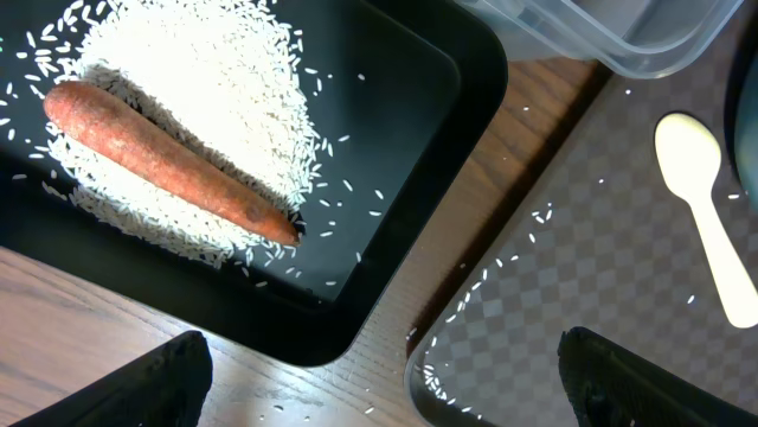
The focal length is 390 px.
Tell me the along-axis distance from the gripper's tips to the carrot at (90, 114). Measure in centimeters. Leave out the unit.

9.9

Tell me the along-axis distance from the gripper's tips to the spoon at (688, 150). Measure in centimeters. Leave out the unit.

14.4

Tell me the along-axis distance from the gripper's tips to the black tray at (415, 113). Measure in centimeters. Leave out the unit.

13.8

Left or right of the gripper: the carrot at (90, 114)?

left

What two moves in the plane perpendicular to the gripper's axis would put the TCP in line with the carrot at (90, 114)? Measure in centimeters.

12.8 to the left / 3.8 up

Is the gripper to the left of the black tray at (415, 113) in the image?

yes

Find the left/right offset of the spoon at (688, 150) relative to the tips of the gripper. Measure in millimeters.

178 to the right

